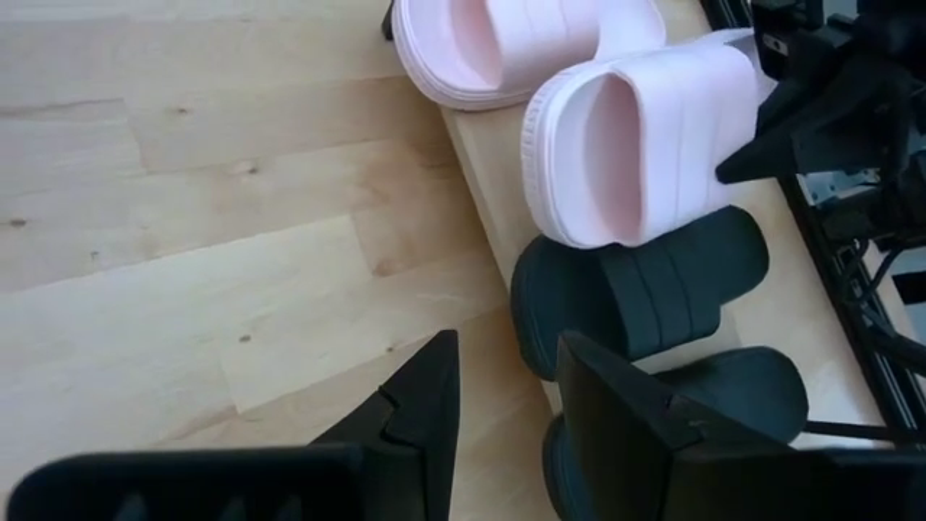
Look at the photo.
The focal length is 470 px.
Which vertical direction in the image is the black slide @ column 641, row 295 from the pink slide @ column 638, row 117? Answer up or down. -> Down.
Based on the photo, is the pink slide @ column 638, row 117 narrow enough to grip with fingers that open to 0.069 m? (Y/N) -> N.
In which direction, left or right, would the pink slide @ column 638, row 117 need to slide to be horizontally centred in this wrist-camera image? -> Left.
